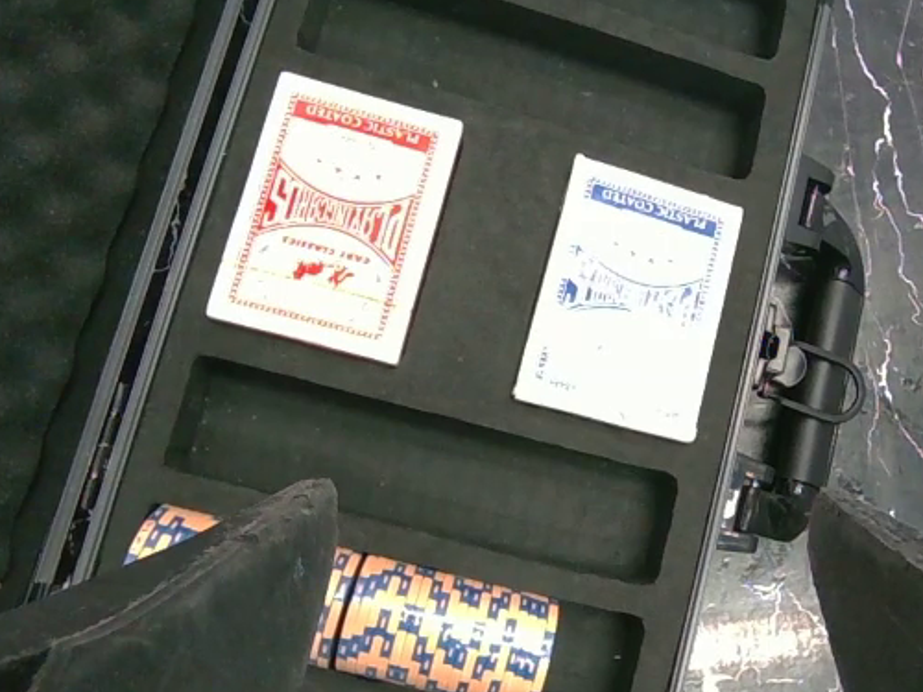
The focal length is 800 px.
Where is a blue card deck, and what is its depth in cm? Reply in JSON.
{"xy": [628, 298], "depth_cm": 28.5}
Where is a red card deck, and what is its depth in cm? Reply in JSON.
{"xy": [336, 214], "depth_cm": 27.3}
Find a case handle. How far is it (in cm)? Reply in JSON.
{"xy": [811, 381], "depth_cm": 33.3}
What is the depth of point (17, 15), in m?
0.247
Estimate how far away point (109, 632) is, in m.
0.079
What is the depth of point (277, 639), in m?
0.122
